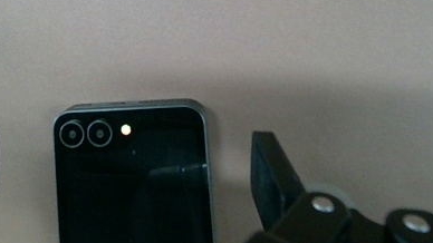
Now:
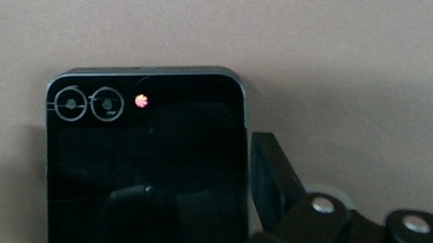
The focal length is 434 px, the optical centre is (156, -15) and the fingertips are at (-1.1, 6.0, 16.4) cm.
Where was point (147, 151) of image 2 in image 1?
[135, 166]
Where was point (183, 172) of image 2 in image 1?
[164, 182]
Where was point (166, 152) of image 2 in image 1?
[150, 166]
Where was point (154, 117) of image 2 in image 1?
[136, 142]
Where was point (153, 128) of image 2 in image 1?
[135, 151]
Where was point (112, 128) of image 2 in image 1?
[104, 152]
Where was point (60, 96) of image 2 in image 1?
[64, 128]
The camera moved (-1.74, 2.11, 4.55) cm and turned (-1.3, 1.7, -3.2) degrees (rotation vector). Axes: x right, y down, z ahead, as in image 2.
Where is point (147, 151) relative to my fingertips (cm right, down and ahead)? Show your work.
In image 1: (135, 166)
Lens distortion: small
With the camera's turn undone = (135, 166) rotated by (1.3, -1.7, 3.2) degrees = (113, 153)
Shift in x = 113 - 147 = -34 px
Pixels from centre = 113 - 156 = -43 px
Depth = (focal length · move right - pixels from centre · move ahead) / shift = (434 · (-1.74) - (-43) · 4.55) / (-34) = (-755.16 - (-195.65)) / (-34) = -559.51 / (-34) = 16.5 cm
Right of the camera = (x - centre x) · depth / focal length = (147 - 156) · 16.5 / 434 = -0.3 cm
Down from the camera = (y - centre y) · depth / focal length = (151 - (-15)) · 16.5 / 434 = 6.3 cm
Offset = (right, down, depth) - fingertips = (-0.3, 6.3, 16.5) - (-1.1, 6.0, 16.4) = (0.8, 0.3, 0.1) cm
Is that point where the fingertips would close? yes
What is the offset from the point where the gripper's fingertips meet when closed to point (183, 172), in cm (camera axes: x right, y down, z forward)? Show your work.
In image 1: (164, 182)
Lens distortion: small
With the camera's turn undone = (164, 182) rotated by (1.3, -1.7, 3.2) degrees = (140, 170)
Shift in x = 140 - 183 = -43 px
Pixels from centre = 140 - 156 = -16 px
Depth = (focal length · move right - pixels from centre · move ahead) / shift = (434 · (-1.74) - (-16) · 4.55) / (-43) = (-755.16 - (-72.8)) / (-43) = -682.36 / (-43) = 15.9 cm
Right of the camera = (x - centre x) · depth / focal length = (183 - 156) · 15.9 / 434 = 1.0 cm
Down from the camera = (y - centre y) · depth / focal length = (172 - (-15)) · 15.9 / 434 = 6.9 cm
Offset = (right, down, depth) - fingertips = (1.0, 6.9, 15.9) - (-1.1, 6.0, 16.4) = (2.1, 0.9, -0.5) cm
Is that point where the fingertips would close? maybe
